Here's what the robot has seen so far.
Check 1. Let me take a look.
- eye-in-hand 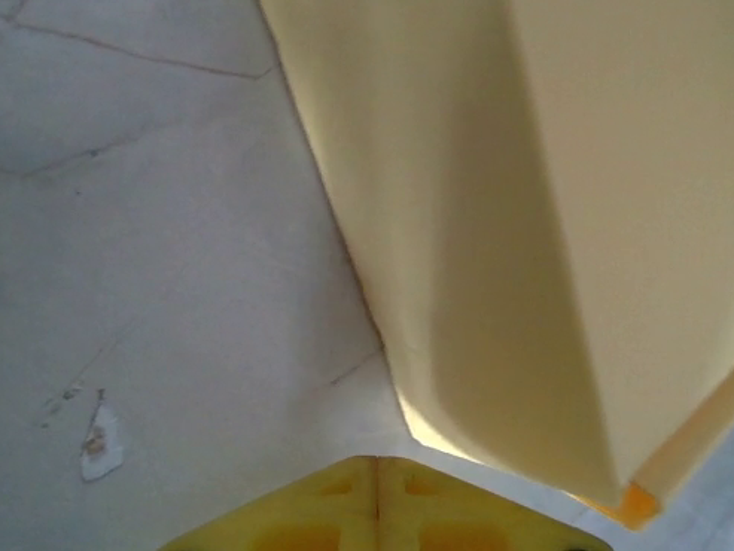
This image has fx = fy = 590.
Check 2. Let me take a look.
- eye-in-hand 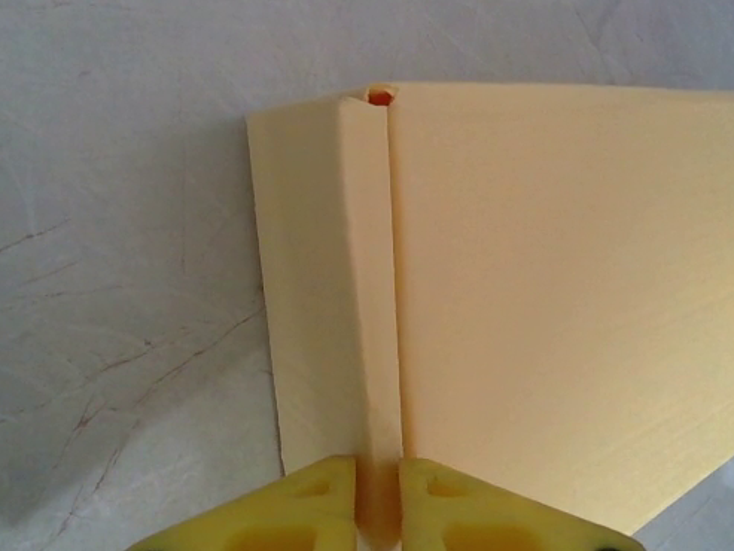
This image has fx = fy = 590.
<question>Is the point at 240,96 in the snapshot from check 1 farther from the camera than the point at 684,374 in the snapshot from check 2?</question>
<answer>nope</answer>
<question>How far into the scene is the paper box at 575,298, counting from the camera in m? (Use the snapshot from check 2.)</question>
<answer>0.114 meters</answer>
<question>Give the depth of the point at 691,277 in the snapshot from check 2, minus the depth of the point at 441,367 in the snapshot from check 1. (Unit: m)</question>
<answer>0.053 meters</answer>
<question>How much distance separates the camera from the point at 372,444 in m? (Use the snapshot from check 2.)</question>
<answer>0.088 meters</answer>
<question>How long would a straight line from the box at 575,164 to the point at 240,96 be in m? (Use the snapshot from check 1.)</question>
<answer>0.047 meters</answer>
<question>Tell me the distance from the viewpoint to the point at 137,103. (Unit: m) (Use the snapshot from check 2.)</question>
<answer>0.100 meters</answer>
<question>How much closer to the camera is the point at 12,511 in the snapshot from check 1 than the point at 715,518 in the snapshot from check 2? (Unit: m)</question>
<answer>0.206 meters</answer>
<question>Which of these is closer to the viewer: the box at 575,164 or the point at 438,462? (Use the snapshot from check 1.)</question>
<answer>the box at 575,164</answer>
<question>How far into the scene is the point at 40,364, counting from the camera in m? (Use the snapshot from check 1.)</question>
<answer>0.072 meters</answer>
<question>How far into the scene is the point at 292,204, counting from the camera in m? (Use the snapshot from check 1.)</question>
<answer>0.090 meters</answer>
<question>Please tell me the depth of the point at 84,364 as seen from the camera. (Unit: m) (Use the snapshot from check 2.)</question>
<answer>0.100 meters</answer>
